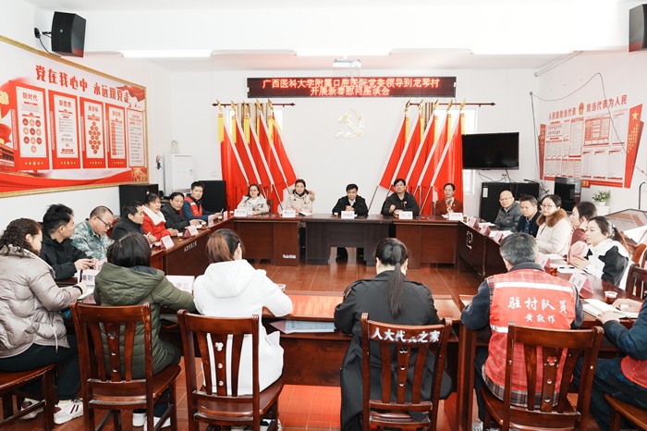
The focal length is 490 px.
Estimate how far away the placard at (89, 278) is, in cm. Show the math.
Opposite edges: (78, 282), (99, 270)
Actual size ≈ 16.8 cm
Apparent size = √((99 − 78)² + (282 − 270)²) = 24 px
Depth = focal length × actual size ÷ apparent size = 490 × 16.8 ÷ 24 = 343.0 cm
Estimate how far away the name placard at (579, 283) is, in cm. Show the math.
Opposite edges: (573, 272), (592, 295)
Actual size ≈ 20.6 cm
Apparent size = √((592 − 573)² + (295 − 272)²) = 30 px
Depth = focal length × actual size ÷ apparent size = 490 × 20.6 ÷ 30 = 336.5 cm
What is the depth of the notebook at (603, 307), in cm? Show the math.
Opposite edges: (582, 304), (636, 317)
Actual size ≈ 33.9 cm
Apparent size = √((636 − 582)² + (317 − 304)²) = 56 px
Depth = focal length × actual size ÷ apparent size = 490 × 33.9 ÷ 56 = 296.6 cm
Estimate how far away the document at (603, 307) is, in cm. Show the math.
Opposite edges: (582, 304), (636, 317)
Actual size ≈ 33.9 cm
Apparent size = √((636 − 582)² + (317 − 304)²) = 56 px
Depth = focal length × actual size ÷ apparent size = 490 × 33.9 ÷ 56 = 296.6 cm
